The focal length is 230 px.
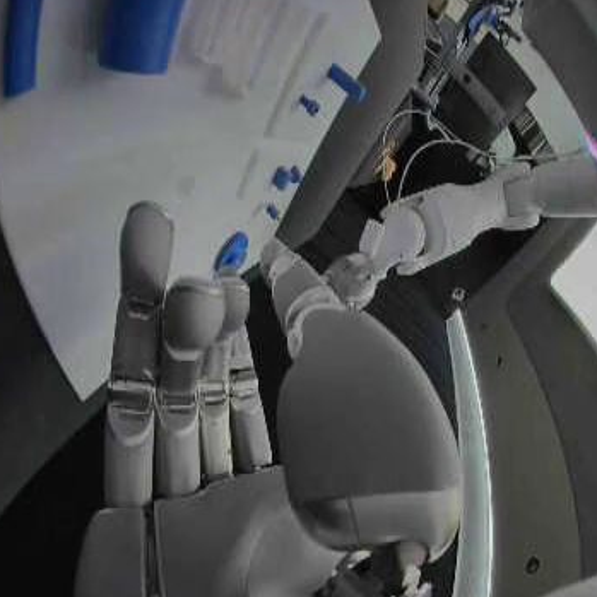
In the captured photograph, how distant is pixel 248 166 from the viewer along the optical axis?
0.232 meters

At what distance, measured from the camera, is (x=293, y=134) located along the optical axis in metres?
0.258

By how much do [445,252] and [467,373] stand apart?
2.199m

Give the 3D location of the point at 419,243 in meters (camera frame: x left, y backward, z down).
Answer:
(-0.247, -0.437, -0.093)

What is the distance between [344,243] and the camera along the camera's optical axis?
78.25 inches

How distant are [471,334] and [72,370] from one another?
10.033 ft

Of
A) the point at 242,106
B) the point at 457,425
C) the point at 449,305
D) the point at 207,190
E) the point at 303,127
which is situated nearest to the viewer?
the point at 242,106

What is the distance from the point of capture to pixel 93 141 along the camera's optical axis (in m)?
0.080

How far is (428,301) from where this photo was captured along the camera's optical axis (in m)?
2.751

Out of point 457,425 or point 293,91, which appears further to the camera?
point 457,425

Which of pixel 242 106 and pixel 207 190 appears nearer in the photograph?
pixel 242 106

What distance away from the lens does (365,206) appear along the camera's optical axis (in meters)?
2.861

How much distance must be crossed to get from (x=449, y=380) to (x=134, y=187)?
2564 millimetres

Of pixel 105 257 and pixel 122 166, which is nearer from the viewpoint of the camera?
pixel 122 166

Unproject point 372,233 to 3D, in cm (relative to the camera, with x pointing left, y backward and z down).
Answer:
(-16.0, -48.7, -11.5)

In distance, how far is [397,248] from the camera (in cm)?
45.7

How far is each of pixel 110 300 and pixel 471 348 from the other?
9.417ft

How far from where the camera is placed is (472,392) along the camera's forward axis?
5.754 ft

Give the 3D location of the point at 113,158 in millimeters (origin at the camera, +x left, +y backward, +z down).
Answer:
(103, -98, -70)

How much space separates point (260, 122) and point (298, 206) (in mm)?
297

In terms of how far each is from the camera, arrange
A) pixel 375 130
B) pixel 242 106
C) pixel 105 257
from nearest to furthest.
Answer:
pixel 105 257
pixel 242 106
pixel 375 130

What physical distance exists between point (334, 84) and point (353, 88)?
0.178 feet

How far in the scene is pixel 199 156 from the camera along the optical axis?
0.162m
